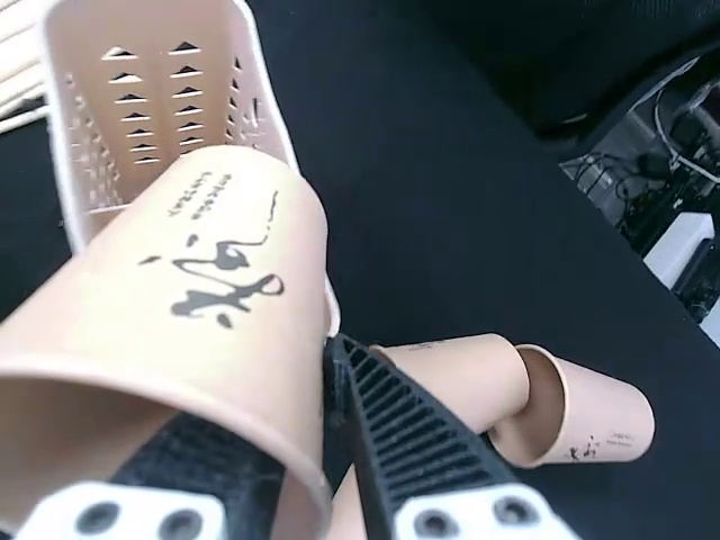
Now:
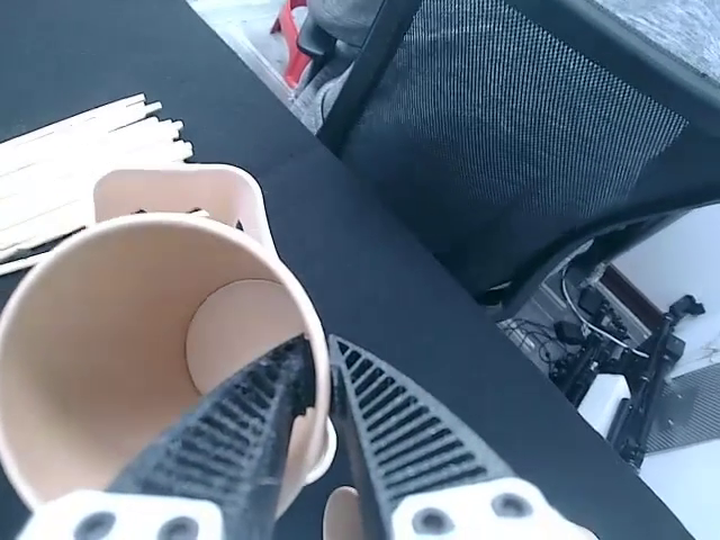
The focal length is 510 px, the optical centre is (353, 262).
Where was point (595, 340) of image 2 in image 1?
[683, 175]
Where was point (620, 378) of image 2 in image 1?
[705, 217]
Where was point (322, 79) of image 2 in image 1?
out of view
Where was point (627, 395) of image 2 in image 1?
[710, 235]
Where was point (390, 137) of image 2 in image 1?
out of view
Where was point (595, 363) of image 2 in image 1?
[679, 201]
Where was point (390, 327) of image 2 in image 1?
[437, 176]
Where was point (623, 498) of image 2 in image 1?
[686, 356]
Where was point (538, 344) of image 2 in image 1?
[616, 180]
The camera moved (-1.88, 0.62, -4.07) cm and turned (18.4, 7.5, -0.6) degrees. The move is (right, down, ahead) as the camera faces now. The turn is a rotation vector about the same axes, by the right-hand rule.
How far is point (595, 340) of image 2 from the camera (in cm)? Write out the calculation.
Same point in image 1: (683, 175)
Lens distortion: small
Without the rotation = (683, 175) rotated by (-18.4, -7.5, 0.6) degrees = (595, 344)
Shift in y = 344 - 340 = 4 px, too small to triangulate
Depth ≈ 138.1 cm
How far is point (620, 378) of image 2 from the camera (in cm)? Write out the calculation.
Same point in image 1: (705, 217)
Lens distortion: small
Without the rotation = (705, 217) rotated by (-18.4, -7.5, 0.6) degrees = (620, 384)
Shift in y = 384 - 378 = 6 px, too small to triangulate
Depth ≈ 122.0 cm
